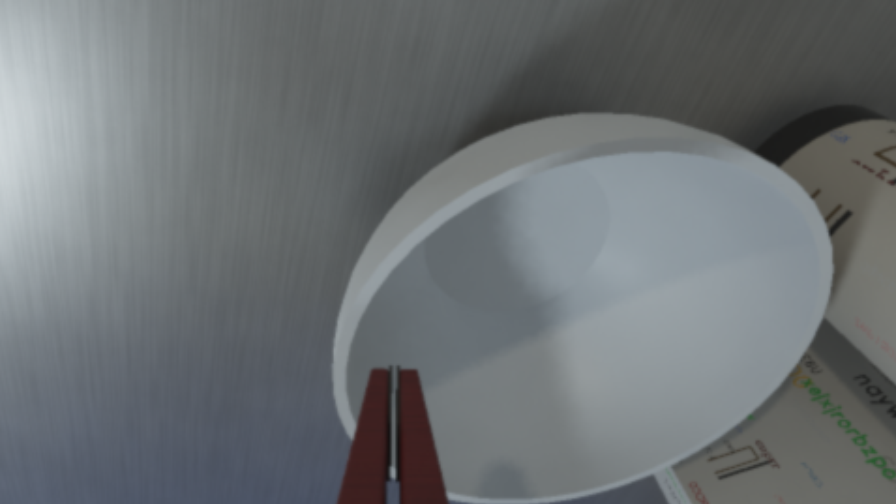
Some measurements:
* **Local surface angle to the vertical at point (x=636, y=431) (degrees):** 12°
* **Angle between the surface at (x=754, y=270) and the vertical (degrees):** 19°
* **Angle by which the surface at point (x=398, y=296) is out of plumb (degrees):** 38°
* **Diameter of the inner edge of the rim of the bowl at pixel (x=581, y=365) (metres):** 0.146 m
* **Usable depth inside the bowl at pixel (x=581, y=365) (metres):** 0.069 m
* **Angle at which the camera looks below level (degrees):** 52°
